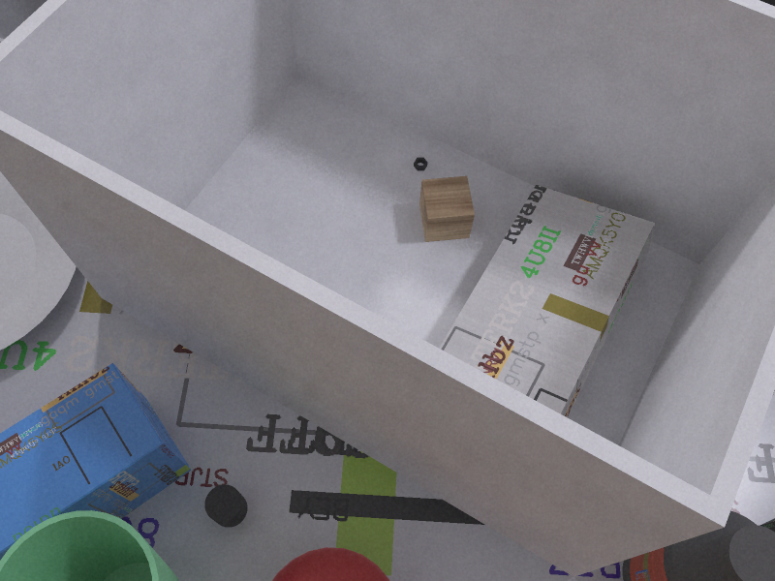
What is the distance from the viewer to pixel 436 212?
53.0cm

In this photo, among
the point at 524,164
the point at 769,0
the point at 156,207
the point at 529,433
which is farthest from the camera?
the point at 769,0

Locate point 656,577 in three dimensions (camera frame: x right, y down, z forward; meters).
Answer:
(0.149, 0.159, 0.403)

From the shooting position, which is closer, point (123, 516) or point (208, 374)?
point (123, 516)

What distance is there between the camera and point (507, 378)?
0.46 metres

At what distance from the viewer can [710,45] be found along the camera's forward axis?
399 mm

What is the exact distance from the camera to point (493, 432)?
31.0 centimetres

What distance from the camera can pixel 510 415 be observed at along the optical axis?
0.28 meters

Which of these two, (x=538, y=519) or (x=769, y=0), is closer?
(x=538, y=519)

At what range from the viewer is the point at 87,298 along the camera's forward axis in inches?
21.12

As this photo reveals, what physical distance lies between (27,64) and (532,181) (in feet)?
1.20

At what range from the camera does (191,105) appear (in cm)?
50.7

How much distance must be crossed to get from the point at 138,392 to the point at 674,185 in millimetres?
386

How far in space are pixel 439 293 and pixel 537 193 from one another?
0.339 ft

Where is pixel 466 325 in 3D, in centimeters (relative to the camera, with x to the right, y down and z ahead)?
(5.3, 2.4, 48.8)

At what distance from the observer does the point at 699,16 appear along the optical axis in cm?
38.9

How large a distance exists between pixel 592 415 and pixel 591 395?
0.01 m
